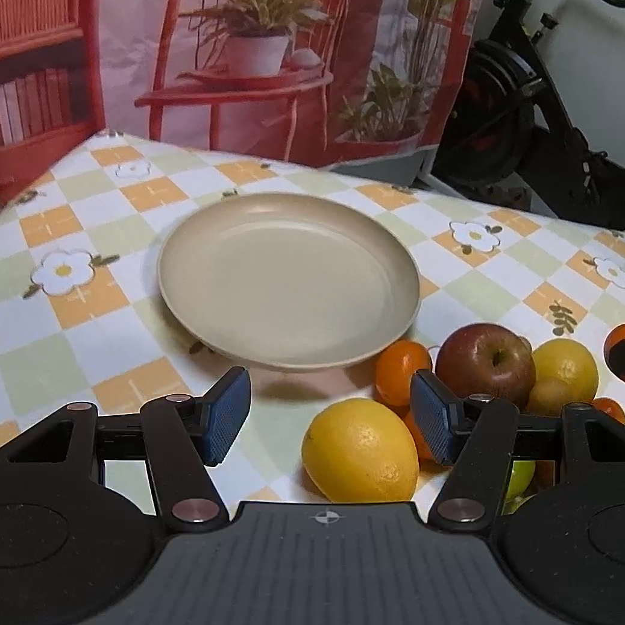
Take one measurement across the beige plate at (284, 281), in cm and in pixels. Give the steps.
Physical size ≈ 19.4 cm
Edges: (159, 282), (419, 282)
Apparent size = 419 - 159 = 260 px
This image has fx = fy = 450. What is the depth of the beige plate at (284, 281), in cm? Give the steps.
Depth = focal length × physical size / apparent size = 450 × 19.4 / 260 = 33.6 cm
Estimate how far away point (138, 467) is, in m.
0.217
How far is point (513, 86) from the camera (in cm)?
121.3
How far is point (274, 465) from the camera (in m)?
0.238
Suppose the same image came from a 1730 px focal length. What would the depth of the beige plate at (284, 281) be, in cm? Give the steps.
Depth = focal length × physical size / apparent size = 1730 × 19.4 / 260 = 129.1 cm
